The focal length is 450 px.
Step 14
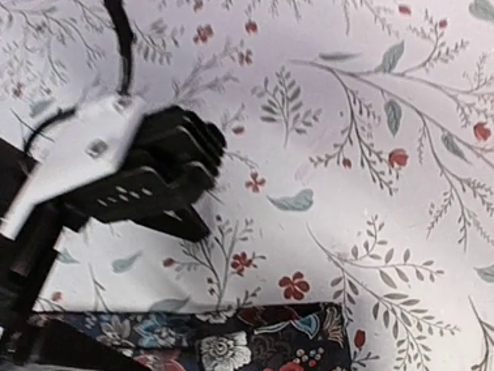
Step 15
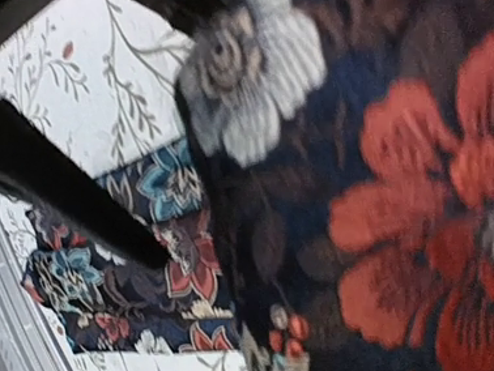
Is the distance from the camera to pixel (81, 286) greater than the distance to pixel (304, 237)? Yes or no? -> Yes.
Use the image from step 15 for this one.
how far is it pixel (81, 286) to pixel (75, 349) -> 5.0 cm.
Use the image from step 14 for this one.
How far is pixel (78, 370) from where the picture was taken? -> 16.5 cm.
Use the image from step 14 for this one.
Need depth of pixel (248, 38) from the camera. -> 31.0 cm.
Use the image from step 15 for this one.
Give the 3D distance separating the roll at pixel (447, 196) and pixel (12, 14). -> 11.4 cm.
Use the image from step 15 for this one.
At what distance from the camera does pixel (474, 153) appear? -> 3.4 cm.
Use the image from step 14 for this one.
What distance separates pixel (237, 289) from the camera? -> 26.1 cm.
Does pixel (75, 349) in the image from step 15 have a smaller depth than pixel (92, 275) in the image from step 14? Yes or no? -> Yes.
